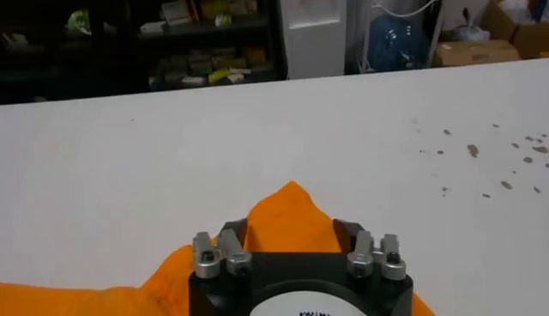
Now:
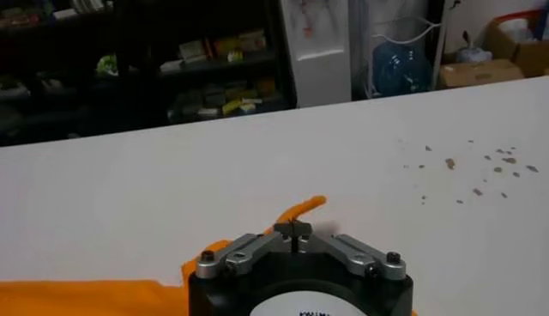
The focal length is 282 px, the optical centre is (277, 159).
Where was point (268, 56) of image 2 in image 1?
[259, 22]
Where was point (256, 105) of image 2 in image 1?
[245, 75]
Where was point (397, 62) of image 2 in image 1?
[394, 37]
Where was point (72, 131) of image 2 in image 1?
[40, 95]
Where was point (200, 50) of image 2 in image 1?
[185, 11]
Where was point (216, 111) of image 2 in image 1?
[202, 79]
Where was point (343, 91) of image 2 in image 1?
[336, 65]
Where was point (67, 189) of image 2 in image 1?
[25, 162]
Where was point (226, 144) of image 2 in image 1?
[216, 117]
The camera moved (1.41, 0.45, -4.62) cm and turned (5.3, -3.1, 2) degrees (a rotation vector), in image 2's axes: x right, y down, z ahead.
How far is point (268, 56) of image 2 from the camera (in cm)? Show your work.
In image 1: (259, 22)
Lens distortion: small
Corrected for the turn = (259, 22) rotated by (-5.3, 3.1, -2) degrees = (271, 54)
Parallax in x = 271 - 268 = 3 px, too small to triangulate
Depth by eye ≈ 153.7 cm
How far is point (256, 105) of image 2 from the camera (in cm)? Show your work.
In image 1: (245, 75)
Lens distortion: small
Corrected for the turn = (245, 75) rotated by (-5.3, 3.1, -2) degrees = (259, 104)
Parallax in x = 259 - 256 = 3 px, too small to triangulate
Depth by eye ≈ 173.5 cm
